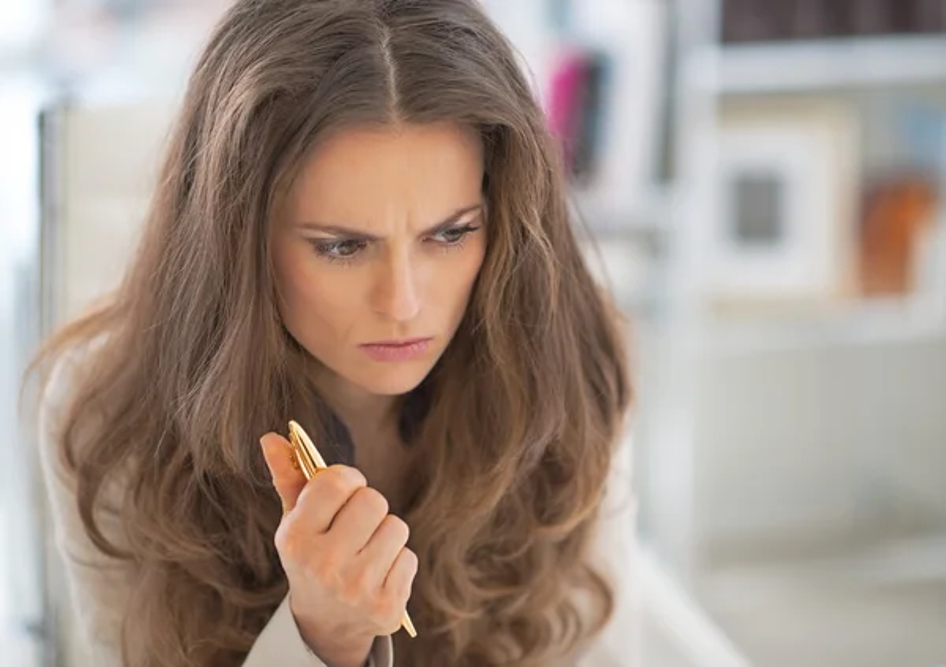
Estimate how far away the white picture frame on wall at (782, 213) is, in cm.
258.4
